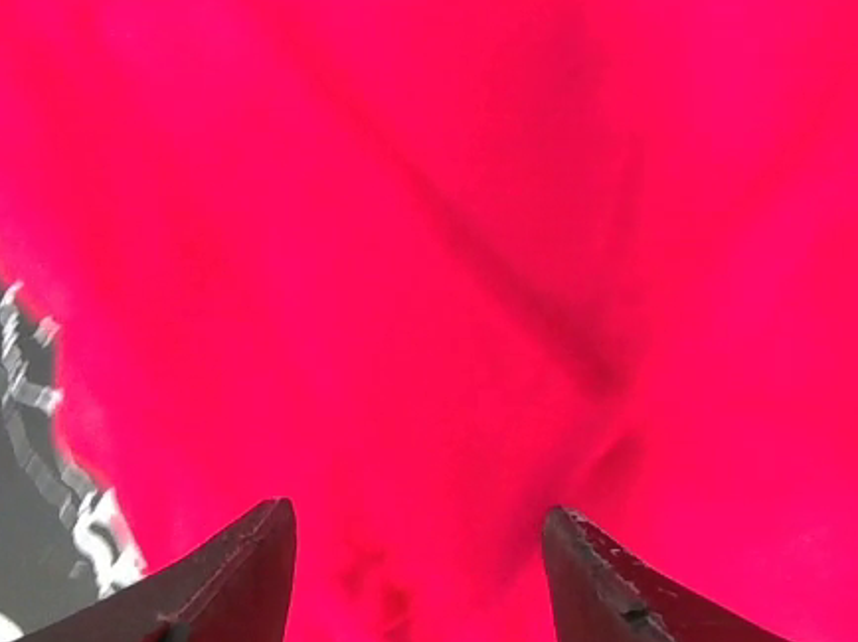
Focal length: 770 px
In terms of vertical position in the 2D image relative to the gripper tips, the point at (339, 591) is further down.
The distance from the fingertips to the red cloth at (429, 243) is 5.7 cm.
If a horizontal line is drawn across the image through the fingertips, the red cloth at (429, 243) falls above it.
